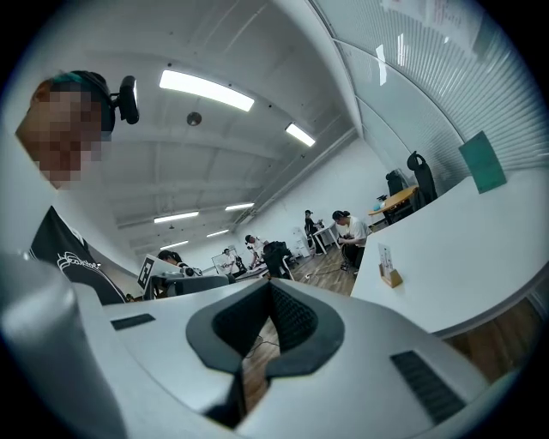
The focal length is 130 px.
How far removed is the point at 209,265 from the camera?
5903 millimetres

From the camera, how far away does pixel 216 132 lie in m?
2.620

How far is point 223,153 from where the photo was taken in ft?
10.932

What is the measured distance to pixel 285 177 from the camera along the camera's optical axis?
17.488 ft

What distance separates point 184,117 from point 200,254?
5.893 metres

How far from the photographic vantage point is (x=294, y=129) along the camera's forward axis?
95.85 inches

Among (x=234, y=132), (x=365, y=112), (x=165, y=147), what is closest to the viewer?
(x=365, y=112)

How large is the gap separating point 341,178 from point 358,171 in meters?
0.607

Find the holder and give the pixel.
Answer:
[393,274]

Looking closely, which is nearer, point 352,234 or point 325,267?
point 352,234

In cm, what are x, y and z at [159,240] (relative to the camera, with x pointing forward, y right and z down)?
(495.9, -539.5, 114.1)

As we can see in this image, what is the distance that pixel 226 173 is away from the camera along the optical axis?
13.630ft

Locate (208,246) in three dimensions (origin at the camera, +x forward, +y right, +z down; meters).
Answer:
(6.290, -3.325, 1.566)

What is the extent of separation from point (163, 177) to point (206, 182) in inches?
53.72

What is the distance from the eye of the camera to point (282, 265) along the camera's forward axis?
2668mm

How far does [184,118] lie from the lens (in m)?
1.931

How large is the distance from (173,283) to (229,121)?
3.419 metres

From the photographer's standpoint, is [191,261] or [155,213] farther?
[191,261]
